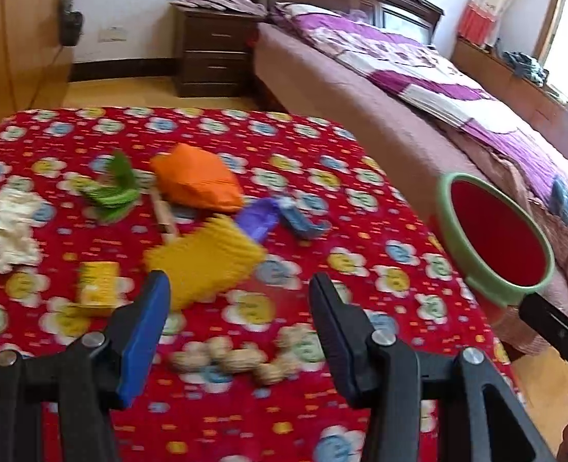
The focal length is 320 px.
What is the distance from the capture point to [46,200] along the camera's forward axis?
0.824 feet

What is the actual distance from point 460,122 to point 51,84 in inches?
62.02

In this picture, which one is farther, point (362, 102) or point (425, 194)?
point (362, 102)

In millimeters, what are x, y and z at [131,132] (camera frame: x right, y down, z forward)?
(-196, -126, 361)

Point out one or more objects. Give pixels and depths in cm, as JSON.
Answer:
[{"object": "small yellow box", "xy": [98, 287], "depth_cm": 19.9}, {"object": "bed", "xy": [426, 124], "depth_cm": 99.2}, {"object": "purple wrapper", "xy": [259, 219], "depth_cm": 28.8}, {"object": "orange wrapper", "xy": [198, 183], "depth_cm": 28.7}, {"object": "blue scrap", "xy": [301, 221], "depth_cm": 31.9}, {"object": "red flowered cloth", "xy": [196, 438], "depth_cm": 16.7}]

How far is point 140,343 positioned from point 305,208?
28.2cm

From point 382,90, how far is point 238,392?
3.998 feet

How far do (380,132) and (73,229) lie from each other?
92.3 cm

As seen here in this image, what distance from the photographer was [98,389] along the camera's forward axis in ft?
0.191

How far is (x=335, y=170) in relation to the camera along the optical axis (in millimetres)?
415

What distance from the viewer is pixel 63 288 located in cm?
20.4

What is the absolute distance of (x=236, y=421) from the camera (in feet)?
0.600

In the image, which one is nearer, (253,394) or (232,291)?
(253,394)

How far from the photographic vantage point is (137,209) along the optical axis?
282 mm

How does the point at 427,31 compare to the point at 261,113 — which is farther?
the point at 427,31

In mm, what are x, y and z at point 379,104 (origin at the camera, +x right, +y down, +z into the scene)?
(341, -427, 1000)

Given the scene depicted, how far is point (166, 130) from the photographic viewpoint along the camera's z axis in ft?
1.250

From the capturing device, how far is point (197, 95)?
1629mm
